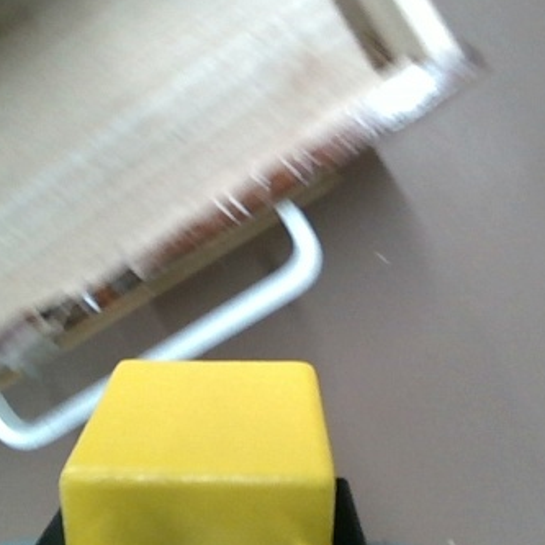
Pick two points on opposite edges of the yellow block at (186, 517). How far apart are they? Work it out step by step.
Actual size: about 4.8 cm
Edge pixels: (64, 517), (331, 517)
Size in the image = 331 - 64 = 267 px
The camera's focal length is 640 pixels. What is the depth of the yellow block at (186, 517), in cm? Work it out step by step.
Distance from the camera = focal length * actual size / size in the image = 640 * 4.8 / 267 = 11.5 cm
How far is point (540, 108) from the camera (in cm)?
38.9
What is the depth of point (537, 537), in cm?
39.7
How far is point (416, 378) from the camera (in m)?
0.403
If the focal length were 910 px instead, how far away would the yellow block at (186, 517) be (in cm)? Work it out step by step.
Distance from the camera = focal length * actual size / size in the image = 910 * 4.8 / 267 = 16.4 cm
